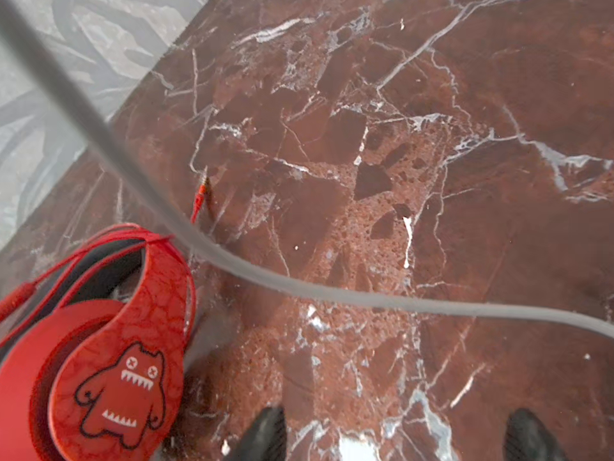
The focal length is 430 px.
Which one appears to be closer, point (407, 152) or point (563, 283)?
point (563, 283)

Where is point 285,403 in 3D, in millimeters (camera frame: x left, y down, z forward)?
(7, 77, 226)

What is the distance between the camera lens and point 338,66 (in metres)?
0.33

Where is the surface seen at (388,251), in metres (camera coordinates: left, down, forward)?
(-0.043, 0.010, 0.222)

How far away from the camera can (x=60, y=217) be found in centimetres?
54.0

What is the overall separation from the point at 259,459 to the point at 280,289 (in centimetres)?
17.7

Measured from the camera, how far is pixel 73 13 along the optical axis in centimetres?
59.9

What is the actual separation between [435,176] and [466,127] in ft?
0.10

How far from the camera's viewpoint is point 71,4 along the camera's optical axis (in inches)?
23.40

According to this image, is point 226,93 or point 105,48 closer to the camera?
point 226,93

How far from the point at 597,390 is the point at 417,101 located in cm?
17.4

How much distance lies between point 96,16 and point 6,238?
30.4 centimetres

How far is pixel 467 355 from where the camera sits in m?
0.17

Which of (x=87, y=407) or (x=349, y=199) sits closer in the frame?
(x=87, y=407)

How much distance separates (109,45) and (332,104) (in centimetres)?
45.4

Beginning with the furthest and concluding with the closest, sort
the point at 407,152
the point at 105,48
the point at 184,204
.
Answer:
1. the point at 105,48
2. the point at 184,204
3. the point at 407,152

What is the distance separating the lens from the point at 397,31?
0.30 metres

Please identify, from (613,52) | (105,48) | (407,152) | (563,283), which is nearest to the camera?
(563,283)

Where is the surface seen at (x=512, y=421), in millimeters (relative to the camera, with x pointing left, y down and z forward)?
(-43, 37, 87)

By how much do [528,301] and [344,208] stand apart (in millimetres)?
120

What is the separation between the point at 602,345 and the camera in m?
0.14

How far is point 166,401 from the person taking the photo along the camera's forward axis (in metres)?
0.24

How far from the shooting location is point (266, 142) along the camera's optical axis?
344 millimetres
